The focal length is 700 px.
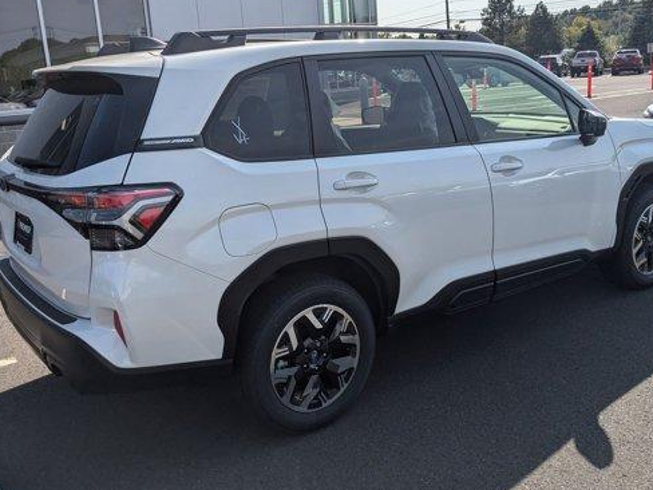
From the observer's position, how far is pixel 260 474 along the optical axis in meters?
3.11

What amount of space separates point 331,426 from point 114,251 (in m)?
1.39

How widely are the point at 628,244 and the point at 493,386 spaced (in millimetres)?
1684

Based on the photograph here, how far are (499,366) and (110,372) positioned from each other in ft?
7.21

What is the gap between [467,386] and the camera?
3.82m

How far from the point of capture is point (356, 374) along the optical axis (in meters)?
3.50

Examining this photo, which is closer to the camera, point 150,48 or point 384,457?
point 384,457

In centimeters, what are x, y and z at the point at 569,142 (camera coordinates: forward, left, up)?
(421, -148, 62)

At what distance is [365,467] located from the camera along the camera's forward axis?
3.12 m

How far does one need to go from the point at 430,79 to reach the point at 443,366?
5.36 ft

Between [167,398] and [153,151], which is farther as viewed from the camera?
[167,398]

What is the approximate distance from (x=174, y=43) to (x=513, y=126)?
2099 mm

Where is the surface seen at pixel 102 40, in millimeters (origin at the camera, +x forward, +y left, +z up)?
(13408, 4274, 3896)

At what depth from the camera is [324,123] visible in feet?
10.9

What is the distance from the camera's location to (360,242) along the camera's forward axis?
3.31 m

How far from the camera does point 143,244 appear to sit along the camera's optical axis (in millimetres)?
2795

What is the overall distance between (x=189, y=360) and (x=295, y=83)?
1.36 m

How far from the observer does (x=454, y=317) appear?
4.80 m

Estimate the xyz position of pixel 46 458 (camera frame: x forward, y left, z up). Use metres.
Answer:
(3.30, 1.29, -0.98)

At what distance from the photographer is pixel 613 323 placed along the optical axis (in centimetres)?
450

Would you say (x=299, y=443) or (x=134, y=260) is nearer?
(x=134, y=260)
